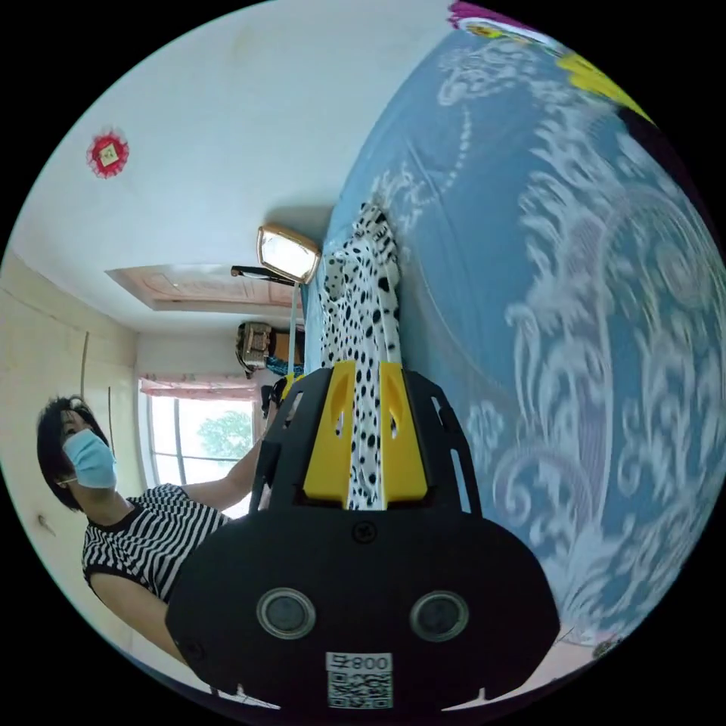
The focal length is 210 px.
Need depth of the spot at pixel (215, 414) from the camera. 274 centimeters
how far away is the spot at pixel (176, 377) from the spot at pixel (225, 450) 134 centimeters
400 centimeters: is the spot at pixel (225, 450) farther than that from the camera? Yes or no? No
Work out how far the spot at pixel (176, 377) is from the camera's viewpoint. 238 centimeters
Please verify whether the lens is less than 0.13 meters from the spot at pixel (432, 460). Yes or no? Yes
